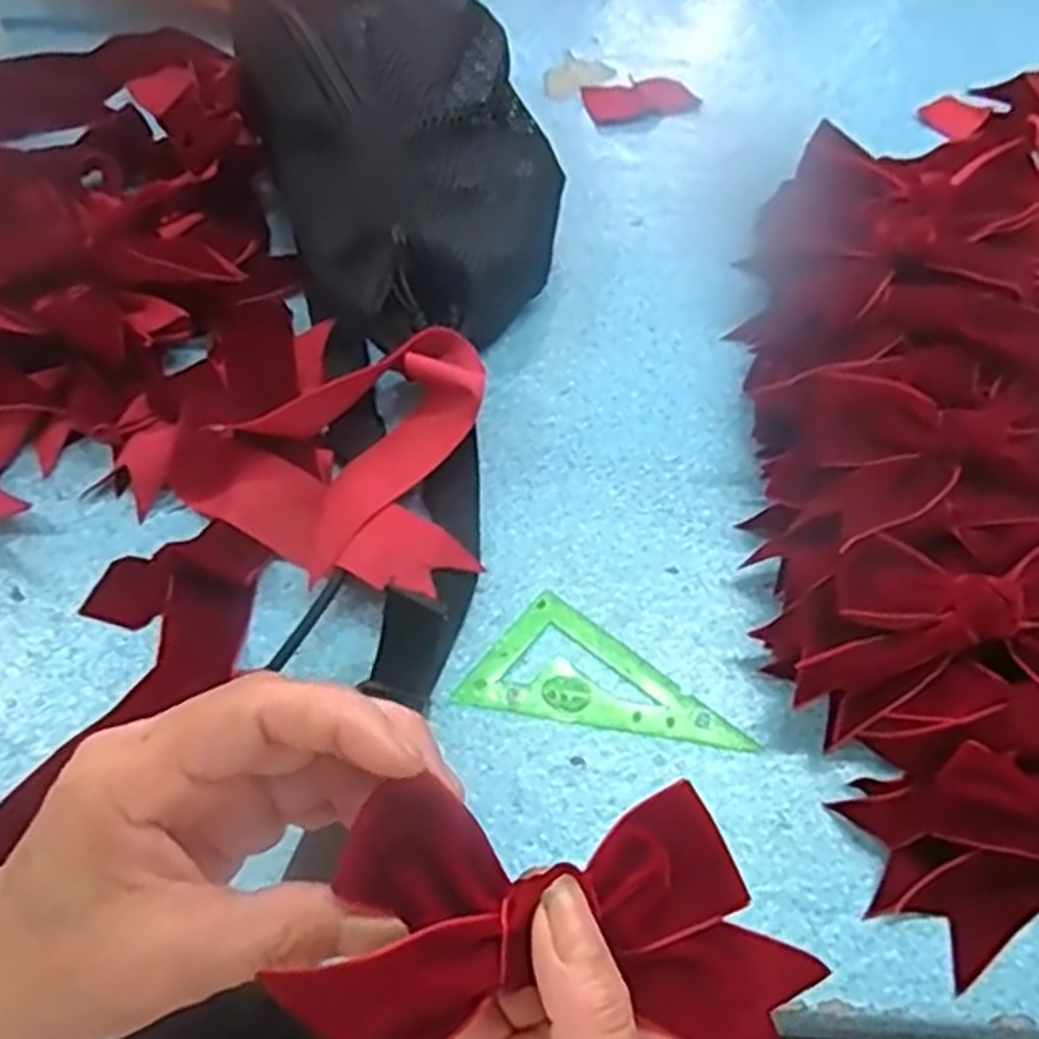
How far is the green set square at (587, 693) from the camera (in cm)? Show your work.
Edge pixels: (453, 693), (760, 747)
Physical size ≈ 13.5 cm
Apparent size = √((760 − 453)² + (747 − 693)²) = 312 px
Focal length ≈ 930 px
Depth = focal length × physical size / apparent size = 930 × 13.5 / 312 = 40.2 cm
